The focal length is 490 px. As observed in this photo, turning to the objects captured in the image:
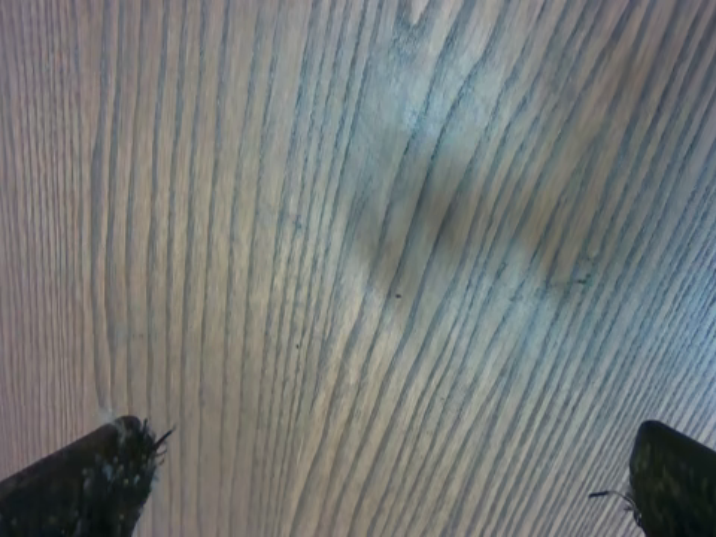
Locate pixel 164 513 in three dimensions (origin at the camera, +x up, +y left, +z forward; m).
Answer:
(-0.135, 0.105, 0.275)

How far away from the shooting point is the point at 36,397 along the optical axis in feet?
0.914

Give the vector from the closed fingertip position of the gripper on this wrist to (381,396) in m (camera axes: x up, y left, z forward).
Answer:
(-0.018, -0.002, 0.104)

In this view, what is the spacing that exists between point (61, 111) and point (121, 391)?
13.4cm

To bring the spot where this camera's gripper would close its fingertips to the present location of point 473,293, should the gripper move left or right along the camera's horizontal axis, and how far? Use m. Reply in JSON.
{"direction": "right", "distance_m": 0.034}

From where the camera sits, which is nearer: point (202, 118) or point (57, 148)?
point (202, 118)

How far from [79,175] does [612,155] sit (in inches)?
8.27

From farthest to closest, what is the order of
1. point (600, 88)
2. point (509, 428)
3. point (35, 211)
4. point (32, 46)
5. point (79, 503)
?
point (35, 211), point (32, 46), point (509, 428), point (600, 88), point (79, 503)

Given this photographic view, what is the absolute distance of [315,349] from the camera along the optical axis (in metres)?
0.203

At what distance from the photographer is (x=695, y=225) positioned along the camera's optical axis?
139 millimetres

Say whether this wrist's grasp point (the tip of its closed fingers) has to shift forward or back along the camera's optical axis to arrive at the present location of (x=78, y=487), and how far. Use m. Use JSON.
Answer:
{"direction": "back", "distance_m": 0.019}

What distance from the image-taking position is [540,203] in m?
0.153

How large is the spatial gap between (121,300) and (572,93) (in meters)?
0.207

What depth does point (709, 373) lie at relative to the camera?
0.494ft

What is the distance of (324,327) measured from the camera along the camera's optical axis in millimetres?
198

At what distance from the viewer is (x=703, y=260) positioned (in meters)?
0.141

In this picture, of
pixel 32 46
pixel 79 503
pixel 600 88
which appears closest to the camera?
pixel 79 503

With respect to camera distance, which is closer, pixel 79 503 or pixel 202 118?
pixel 79 503

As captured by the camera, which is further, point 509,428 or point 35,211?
point 35,211

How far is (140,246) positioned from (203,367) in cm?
6.0

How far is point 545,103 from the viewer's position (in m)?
0.143

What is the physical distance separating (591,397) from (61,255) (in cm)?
23.8

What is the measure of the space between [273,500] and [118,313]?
116mm

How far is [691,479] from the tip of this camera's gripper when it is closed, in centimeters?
5.1

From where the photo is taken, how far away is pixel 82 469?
0.250 ft

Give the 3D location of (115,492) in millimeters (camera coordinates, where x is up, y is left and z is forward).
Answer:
(-38, 41, 85)

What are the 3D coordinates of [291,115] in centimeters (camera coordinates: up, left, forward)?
(5.4, 2.3, 17.4)
